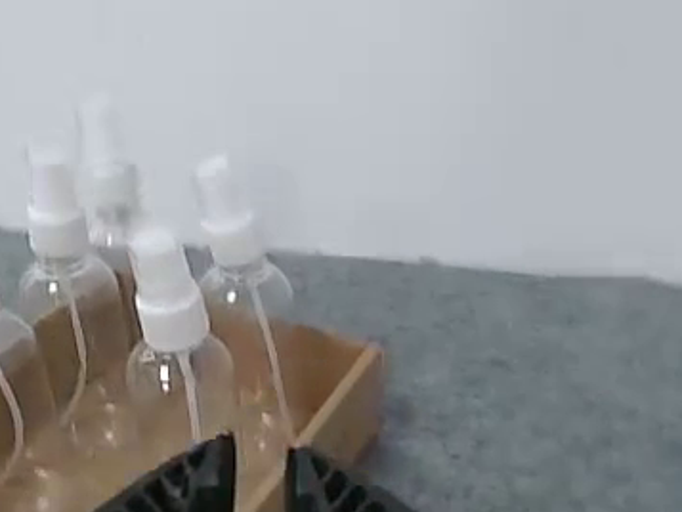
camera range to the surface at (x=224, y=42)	542 mm
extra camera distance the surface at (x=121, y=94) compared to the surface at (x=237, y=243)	211 mm
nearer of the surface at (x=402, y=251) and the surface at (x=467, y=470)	the surface at (x=467, y=470)
